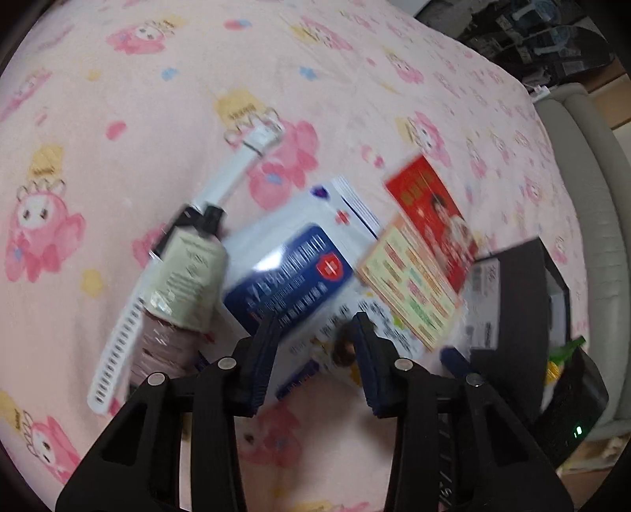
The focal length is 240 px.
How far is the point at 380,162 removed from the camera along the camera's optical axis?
0.682ft

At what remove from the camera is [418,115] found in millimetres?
261

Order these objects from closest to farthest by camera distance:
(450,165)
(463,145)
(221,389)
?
(221,389) < (450,165) < (463,145)

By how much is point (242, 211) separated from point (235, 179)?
0.025 metres

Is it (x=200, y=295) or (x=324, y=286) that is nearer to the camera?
(x=200, y=295)

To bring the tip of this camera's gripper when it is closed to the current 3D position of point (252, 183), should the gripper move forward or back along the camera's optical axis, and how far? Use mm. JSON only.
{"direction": "forward", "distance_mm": 29}

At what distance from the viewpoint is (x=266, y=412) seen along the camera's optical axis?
0.132 meters

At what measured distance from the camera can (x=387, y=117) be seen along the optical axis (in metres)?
0.230

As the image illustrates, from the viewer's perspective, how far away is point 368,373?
0.081m

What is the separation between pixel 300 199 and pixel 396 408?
127mm

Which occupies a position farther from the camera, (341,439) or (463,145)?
(463,145)

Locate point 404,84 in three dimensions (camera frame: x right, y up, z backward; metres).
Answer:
(0.132, 0.252, -0.271)

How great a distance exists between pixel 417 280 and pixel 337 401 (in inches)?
4.33

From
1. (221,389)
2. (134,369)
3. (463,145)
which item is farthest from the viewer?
(463,145)

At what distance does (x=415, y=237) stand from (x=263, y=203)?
0.131 metres

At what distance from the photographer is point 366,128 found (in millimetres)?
211

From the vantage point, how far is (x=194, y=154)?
0.143m

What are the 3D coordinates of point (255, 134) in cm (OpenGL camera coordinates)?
(-4.4, 9.4, -16.5)

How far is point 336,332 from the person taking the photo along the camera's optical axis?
0.491 ft

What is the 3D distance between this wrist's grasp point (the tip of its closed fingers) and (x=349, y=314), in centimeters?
3.2

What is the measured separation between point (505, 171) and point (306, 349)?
532 millimetres

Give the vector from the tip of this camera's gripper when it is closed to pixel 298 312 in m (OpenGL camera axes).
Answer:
(-0.009, 0.001, -0.012)

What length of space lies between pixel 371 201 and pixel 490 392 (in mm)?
166

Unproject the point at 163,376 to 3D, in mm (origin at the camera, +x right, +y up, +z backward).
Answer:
(-53, -42, -66)

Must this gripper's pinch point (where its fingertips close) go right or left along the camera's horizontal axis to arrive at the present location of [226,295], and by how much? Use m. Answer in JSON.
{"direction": "left", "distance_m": 0.050}

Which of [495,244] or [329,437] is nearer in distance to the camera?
[329,437]

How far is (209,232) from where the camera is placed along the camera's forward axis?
0.391 feet
